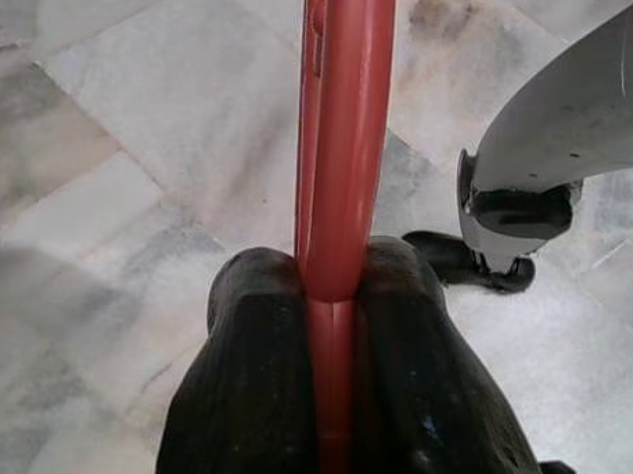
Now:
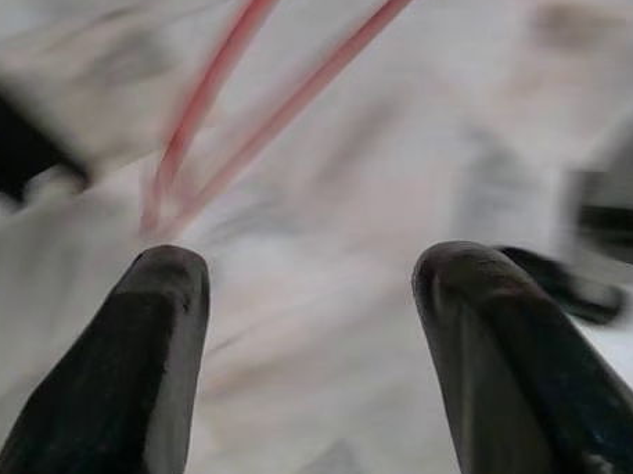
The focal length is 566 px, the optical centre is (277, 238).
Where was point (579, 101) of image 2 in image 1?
[463, 87]
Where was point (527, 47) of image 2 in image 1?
[409, 42]
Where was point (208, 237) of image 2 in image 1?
[126, 268]
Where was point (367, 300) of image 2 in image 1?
hidden
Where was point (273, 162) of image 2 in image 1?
[182, 182]
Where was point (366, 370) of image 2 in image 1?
hidden
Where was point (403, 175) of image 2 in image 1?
hidden
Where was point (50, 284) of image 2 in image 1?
out of view
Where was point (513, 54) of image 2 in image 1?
[397, 50]
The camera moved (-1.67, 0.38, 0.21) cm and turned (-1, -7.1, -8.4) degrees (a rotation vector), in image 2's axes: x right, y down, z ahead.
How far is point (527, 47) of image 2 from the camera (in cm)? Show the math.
In image 1: (409, 42)
Lens distortion: small
Corrected for the turn = (409, 42) rotated by (1, 7.1, 8.4) degrees = (516, 50)
Disparity in x = 516 - 527 = -11 px
Pixels from centre = 516 - 277 = 239 px
Depth = (focal length × move right - pixels from centre × move ahead) / disparity = (566 × (-1.67) - 239 × 0.21) / (-11) = (-945.22 - 50.19) / (-11) = -995.41 / (-11) = 90.5 cm
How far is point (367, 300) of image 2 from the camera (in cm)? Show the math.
In image 1: hidden, so can't triangulate
Estimated depth ≈ 82.8 cm
